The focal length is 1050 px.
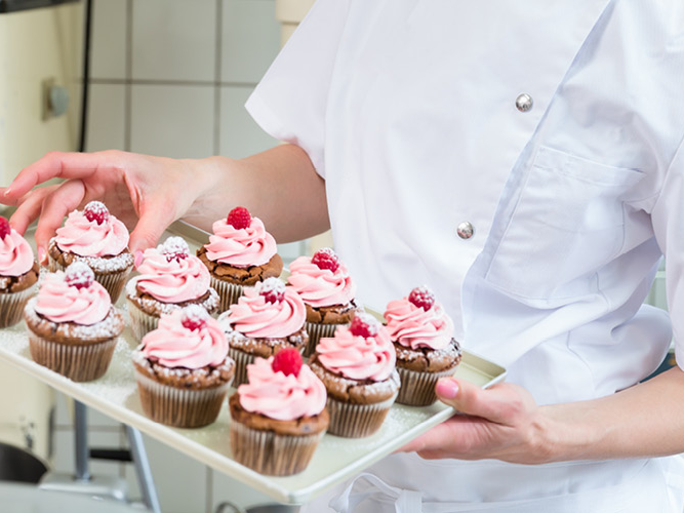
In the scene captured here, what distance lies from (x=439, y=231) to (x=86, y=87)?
118 cm

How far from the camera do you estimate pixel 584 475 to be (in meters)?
1.08

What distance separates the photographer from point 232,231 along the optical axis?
1169mm

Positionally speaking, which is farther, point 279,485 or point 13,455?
point 13,455

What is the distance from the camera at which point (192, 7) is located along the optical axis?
2130 millimetres

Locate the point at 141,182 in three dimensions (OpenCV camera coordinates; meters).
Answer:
(-0.22, -0.08, 1.17)

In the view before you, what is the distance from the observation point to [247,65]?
84.9 inches

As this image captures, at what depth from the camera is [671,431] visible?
982 millimetres

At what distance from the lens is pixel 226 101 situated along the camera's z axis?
2.17 m

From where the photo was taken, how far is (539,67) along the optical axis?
3.31ft

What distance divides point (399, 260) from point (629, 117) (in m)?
0.28

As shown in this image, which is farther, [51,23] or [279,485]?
[51,23]

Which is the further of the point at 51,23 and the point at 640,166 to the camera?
the point at 51,23

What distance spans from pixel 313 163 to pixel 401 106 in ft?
0.71

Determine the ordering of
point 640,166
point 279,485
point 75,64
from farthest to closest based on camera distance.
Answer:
point 75,64 → point 640,166 → point 279,485

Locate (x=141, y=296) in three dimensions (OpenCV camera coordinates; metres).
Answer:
(-0.21, 0.04, 1.13)

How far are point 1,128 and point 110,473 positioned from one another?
1.05m

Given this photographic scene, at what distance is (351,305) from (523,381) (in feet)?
0.66

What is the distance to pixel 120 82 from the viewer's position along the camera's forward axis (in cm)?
216

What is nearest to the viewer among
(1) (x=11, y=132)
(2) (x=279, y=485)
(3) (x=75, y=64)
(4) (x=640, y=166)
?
(2) (x=279, y=485)

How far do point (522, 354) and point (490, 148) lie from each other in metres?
0.21

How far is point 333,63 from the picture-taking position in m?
1.24

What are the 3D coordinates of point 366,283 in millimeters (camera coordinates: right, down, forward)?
(27, 30, 1160)
